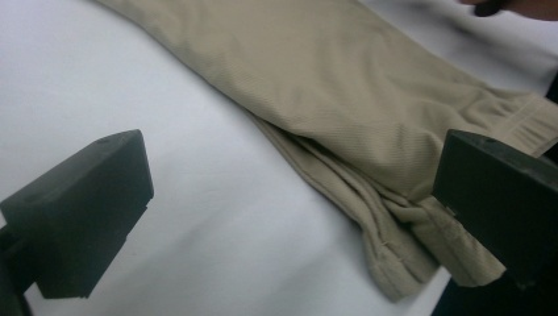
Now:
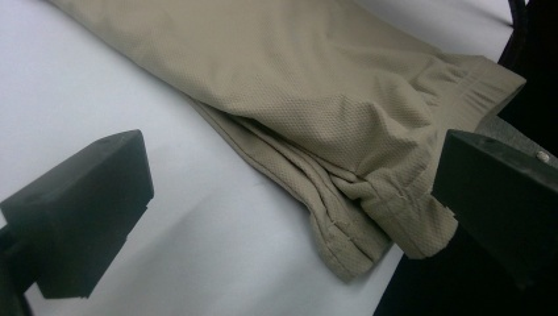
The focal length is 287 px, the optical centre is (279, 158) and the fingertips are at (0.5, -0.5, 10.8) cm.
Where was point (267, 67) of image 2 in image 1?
[324, 92]
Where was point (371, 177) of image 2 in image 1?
[426, 203]
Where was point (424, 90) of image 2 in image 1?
[474, 122]
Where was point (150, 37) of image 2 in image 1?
[222, 59]
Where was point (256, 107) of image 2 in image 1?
[317, 129]
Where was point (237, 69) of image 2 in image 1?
[297, 91]
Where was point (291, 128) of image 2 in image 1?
[349, 151]
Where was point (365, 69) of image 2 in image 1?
[415, 98]
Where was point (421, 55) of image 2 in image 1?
[471, 88]
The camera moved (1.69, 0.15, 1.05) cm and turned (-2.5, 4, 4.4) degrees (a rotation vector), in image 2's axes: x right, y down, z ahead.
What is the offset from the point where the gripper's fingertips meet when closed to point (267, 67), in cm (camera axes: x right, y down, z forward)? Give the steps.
In image 1: (324, 92)
Lens distortion: small
Without the rotation = (324, 92) rotated by (2.5, -4, -4.4) degrees = (298, 77)
Shift in x = 298 - 267 = 31 px
Pixels from centre = 298 - 279 = 19 px
Depth = (focal length · move right - pixels from centre · move ahead) / shift = (287 · 1.69 - 19 · 1.05) / 31 = (485.03 - 19.95) / 31 = 465.08 / 31 = 15.0 cm
Right of the camera = (x - centre x) · depth / focal length = (267 - 279) · 15.0 / 287 = -0.6 cm
Down from the camera = (y - centre y) · depth / focal length = (67 - 158) · 15.0 / 287 = -4.8 cm
Offset = (right, down, depth) - fingertips = (-0.6, -4.8, 15.0) - (0.5, -0.5, 10.8) = (-1.1, -4.3, 4.2) cm
Between the fingers? no
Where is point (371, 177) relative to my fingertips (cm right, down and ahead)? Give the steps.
In image 1: (426, 203)
Lens distortion: small
Without the rotation = (426, 203) rotated by (2.5, -4, -4.4) degrees = (403, 179)
Shift in x = 403 - 371 = 32 px
Pixels from centre = 403 - 279 = 124 px
Depth = (focal length · move right - pixels from centre · move ahead) / shift = (287 · 1.69 - 124 · 1.05) / 32 = (485.03 - 130.2) / 32 = 354.83 / 32 = 11.1 cm
Right of the camera = (x - centre x) · depth / focal length = (371 - 279) · 11.1 / 287 = 3.6 cm
Down from the camera = (y - centre y) · depth / focal length = (177 - 158) · 11.1 / 287 = 0.7 cm
Offset = (right, down, depth) - fingertips = (3.6, 0.7, 11.1) - (0.5, -0.5, 10.8) = (3.1, 1.2, 0.3) cm
Between the fingers? maybe
